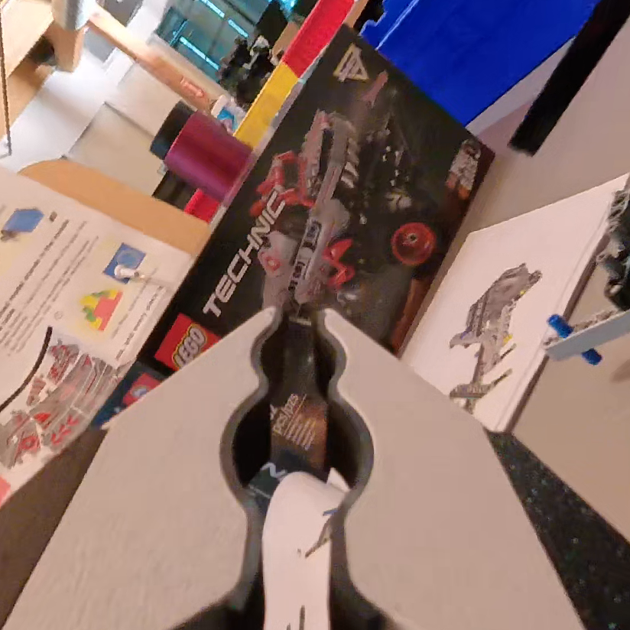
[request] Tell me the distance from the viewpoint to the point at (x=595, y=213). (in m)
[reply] 0.303
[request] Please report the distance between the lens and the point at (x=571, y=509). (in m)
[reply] 0.081
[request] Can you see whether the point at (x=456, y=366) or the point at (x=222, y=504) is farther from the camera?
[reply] point at (x=456, y=366)
